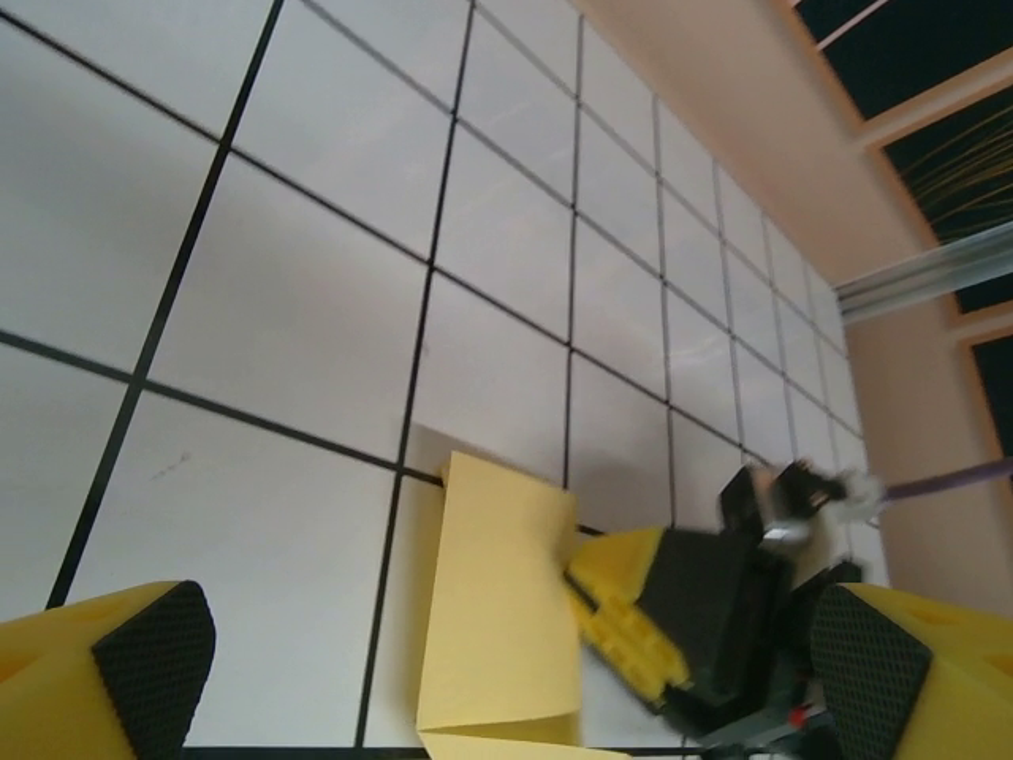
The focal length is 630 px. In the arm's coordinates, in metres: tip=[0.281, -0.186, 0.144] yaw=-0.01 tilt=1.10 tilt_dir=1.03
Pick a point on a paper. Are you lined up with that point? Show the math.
Paper: at (494, 610)
Going straight down, the gripper lands at: (179, 631)
Offset right in the picture ≈ 0.112 m
Offset up in the picture ≈ 0.011 m
Picture right, in the arm's axes = (cos(yaw), sin(yaw)) = (cos(-0.01), sin(-0.01)) = (1.000, -0.010)
Picture up, in the arm's axes = (-sin(yaw), cos(yaw)) = (0.010, 1.000)
Move = offset right × picture right + offset up × picture up = 0.112 × (1.000, -0.010) + 0.011 × (0.010, 1.000) = (0.112, 0.010) m
New position = tip + move = (0.281, -0.186) + (0.112, 0.010) = (0.393, -0.176) m
Distance to move = √(0.112² + 0.010²) = 0.112 m
Lined up (within 0.02 m)? 0.112 ≥ 0.02, so no
